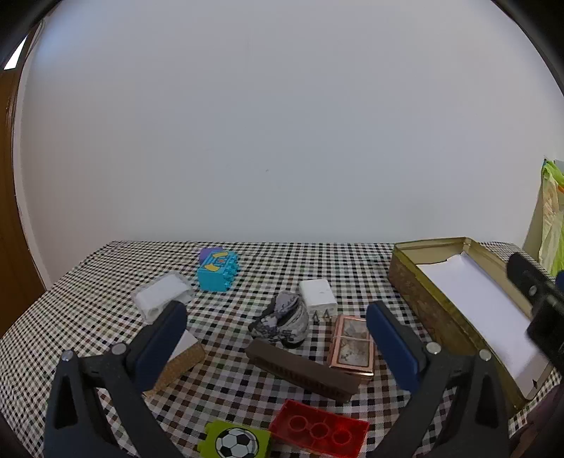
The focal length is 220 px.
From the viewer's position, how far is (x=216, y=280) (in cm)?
28.1

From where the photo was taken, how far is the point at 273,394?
0.484 feet

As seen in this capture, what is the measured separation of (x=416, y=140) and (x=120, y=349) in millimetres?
472

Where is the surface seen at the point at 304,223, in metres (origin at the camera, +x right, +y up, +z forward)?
(0.052, 0.031, 0.420)

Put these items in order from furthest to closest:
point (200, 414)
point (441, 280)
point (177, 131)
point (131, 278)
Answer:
point (177, 131) → point (131, 278) → point (441, 280) → point (200, 414)

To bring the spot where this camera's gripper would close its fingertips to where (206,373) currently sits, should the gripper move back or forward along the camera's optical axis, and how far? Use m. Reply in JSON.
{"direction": "forward", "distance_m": 0.035}

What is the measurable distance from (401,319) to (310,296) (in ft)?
0.389

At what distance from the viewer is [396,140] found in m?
0.324

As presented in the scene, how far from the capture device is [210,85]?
13.00 inches

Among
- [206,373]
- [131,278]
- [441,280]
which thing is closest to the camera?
[206,373]

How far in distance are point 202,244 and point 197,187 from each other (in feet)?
0.398

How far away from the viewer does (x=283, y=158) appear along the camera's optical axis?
376mm

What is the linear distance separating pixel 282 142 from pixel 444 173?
33.7 centimetres

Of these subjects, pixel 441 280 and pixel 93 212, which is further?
pixel 93 212

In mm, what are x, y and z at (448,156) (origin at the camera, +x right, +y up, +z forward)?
(345, 168, 309)

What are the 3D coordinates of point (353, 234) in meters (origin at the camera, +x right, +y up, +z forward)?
(0.151, 0.011, 0.413)

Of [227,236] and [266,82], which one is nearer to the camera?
[266,82]

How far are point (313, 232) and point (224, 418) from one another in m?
0.356

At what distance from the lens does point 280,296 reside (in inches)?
9.18

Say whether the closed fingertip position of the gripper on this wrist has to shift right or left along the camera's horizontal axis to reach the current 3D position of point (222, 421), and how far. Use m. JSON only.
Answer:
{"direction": "left", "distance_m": 0.043}

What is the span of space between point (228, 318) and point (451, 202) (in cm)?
47.6

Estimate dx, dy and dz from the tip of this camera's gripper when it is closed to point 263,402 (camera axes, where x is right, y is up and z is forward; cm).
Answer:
(-1.1, -9.9, 1.0)

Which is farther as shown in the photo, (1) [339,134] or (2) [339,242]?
(2) [339,242]

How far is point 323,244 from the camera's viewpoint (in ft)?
1.354

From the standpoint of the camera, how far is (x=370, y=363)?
156mm

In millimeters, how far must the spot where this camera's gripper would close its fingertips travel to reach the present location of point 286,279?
184

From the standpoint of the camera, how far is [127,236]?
0.493 meters
